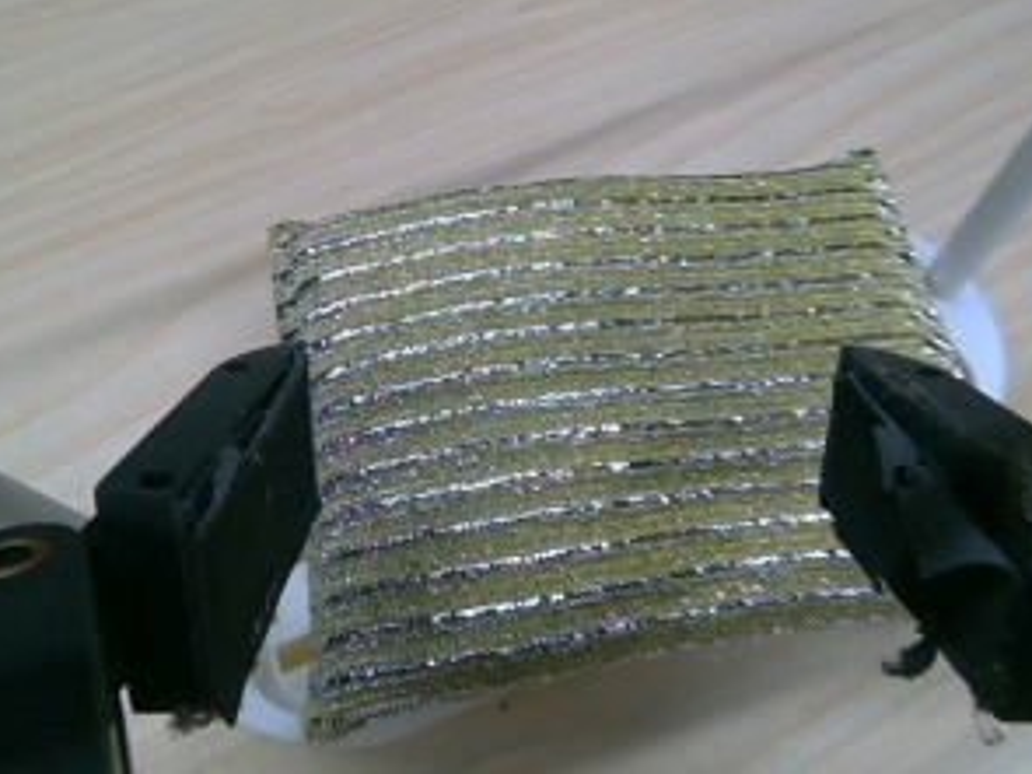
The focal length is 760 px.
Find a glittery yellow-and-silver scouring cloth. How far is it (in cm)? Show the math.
Pixel: (571, 334)
Opposite edges: (563, 183), (651, 651)
Size in the image = sqrt((651 - 563)**2 + (651 - 183)**2) = 476 px
True size ~ 8.5 cm
Depth = focal length * true size / size in the image = 760 * 8.5 / 476 = 13.6 cm
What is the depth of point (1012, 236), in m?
0.190
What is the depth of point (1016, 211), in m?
0.129
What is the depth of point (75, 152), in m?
0.220
